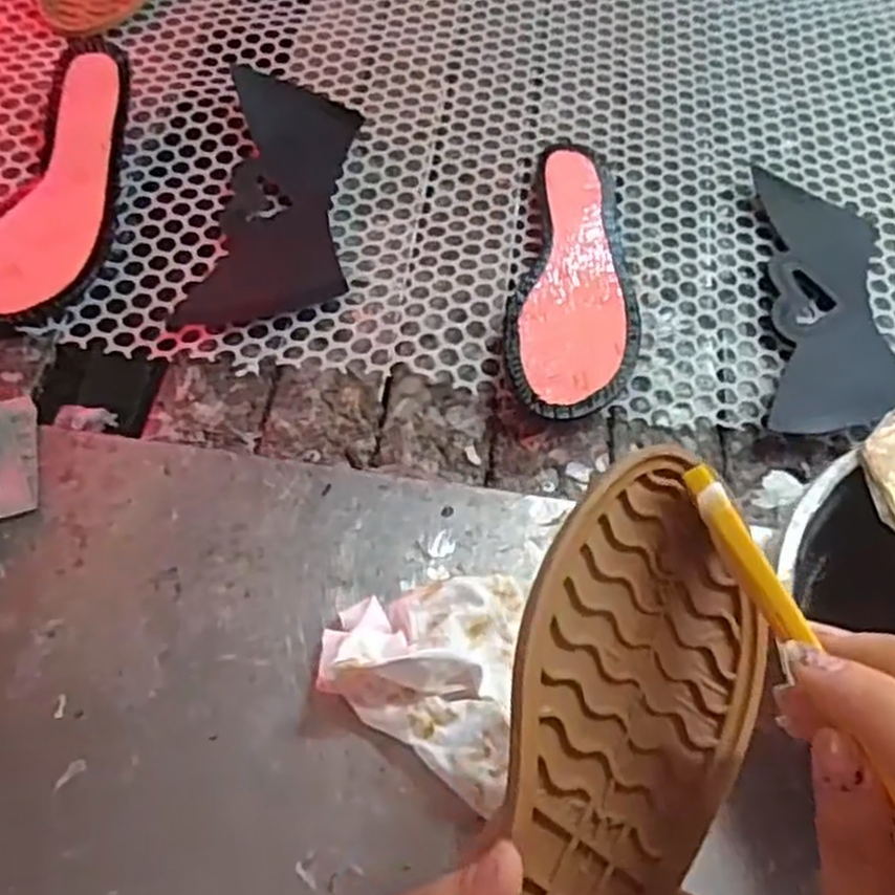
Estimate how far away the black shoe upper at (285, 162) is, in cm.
55.1
